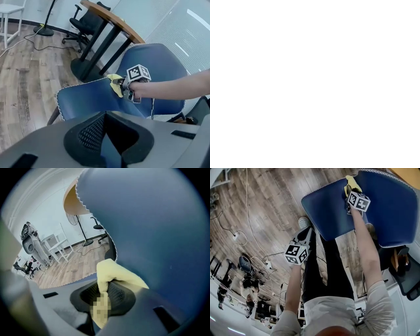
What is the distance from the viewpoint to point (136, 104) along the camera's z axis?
1.456 feet

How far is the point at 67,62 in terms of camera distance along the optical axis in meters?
0.917

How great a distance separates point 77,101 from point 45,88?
53.2 centimetres

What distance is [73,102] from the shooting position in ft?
0.789

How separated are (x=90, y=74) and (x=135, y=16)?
4.248 feet

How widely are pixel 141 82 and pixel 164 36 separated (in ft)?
3.518

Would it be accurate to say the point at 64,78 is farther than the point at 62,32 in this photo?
No

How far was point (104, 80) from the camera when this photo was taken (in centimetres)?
43.6

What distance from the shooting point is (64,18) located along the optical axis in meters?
1.095

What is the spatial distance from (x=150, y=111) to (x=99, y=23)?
1766 millimetres

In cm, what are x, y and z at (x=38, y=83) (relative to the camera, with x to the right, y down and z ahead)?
(-59.8, 0.8, 53.6)

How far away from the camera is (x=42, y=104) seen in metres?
0.477

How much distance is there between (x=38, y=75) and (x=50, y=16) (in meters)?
1.394

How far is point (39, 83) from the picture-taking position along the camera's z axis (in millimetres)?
538

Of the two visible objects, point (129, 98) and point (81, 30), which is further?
point (81, 30)

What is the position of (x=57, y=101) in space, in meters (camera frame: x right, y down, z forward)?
(-0.148, 0.059, 0.210)

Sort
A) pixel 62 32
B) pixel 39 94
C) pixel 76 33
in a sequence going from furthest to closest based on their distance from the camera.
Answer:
pixel 76 33
pixel 62 32
pixel 39 94

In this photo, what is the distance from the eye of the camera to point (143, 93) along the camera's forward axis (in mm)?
278

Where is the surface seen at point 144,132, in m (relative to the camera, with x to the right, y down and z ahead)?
(0.035, 0.044, 0.056)

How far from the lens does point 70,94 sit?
0.250m

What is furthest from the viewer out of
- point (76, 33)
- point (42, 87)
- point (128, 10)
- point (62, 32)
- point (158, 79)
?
point (76, 33)

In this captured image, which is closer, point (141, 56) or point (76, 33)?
point (141, 56)

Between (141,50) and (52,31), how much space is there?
163.1 centimetres
